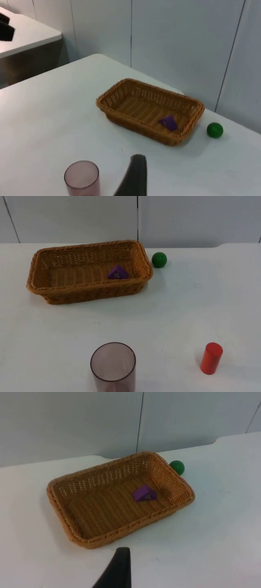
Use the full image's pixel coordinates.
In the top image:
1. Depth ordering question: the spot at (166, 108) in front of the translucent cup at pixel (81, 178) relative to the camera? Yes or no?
no
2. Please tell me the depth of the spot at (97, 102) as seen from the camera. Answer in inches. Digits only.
29.9
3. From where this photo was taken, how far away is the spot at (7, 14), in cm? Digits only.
164.3
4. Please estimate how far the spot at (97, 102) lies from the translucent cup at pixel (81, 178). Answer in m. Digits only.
0.274
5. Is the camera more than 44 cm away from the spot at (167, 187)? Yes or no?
yes
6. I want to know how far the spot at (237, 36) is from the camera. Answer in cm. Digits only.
70.4
